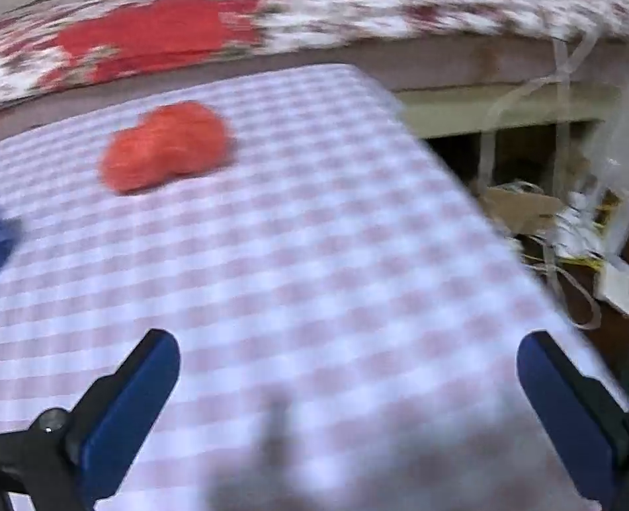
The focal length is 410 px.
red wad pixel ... <166, 155>
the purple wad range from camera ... not in view
